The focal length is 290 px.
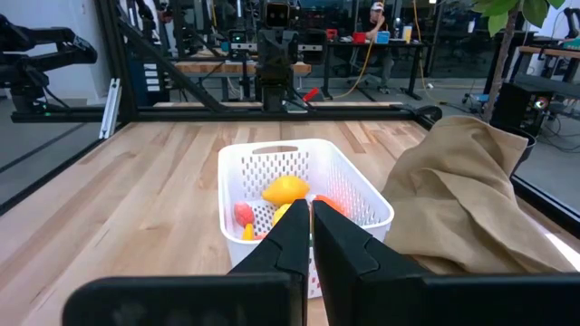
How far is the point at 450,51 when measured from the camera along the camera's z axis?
4867 mm

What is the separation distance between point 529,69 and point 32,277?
15.983 ft

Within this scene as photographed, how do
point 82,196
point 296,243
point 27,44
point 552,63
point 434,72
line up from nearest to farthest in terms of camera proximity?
1. point 296,243
2. point 82,196
3. point 27,44
4. point 552,63
5. point 434,72

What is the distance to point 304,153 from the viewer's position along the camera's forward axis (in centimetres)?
40.2

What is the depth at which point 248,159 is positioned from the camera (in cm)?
39.0

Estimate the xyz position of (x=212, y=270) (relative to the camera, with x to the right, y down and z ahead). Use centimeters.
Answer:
(-7.9, 11.1, 30.4)

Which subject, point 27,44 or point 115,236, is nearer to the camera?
point 115,236

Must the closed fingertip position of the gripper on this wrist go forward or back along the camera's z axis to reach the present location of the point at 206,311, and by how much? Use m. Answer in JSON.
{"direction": "back", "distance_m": 0.073}

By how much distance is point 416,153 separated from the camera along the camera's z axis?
42.6 cm

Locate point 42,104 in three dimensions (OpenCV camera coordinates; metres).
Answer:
(-0.613, -0.145, 0.725)

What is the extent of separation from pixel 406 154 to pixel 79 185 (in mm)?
512

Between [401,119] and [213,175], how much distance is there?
52.0cm

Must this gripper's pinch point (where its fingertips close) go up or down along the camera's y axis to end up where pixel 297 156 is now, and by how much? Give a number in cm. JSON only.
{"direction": "up", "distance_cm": 2.7}

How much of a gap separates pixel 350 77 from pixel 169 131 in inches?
180.95

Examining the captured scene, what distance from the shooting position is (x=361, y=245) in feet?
0.233

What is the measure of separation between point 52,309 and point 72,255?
70 mm

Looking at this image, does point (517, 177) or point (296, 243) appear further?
point (517, 177)

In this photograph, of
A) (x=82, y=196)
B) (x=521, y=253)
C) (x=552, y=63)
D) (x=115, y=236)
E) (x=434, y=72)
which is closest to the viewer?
(x=521, y=253)

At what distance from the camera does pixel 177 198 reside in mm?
423

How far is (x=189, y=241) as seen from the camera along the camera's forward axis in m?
0.342

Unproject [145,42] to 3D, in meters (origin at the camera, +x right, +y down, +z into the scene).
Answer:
(-0.323, -0.272, 0.659)

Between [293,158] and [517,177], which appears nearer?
[293,158]

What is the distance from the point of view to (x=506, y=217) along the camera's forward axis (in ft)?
0.995

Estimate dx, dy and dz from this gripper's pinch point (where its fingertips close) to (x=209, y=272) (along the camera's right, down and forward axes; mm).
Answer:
(-92, 94, 192)

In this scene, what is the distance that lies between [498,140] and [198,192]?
1.307 ft

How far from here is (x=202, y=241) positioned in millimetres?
342

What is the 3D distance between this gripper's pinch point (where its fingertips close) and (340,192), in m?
0.253
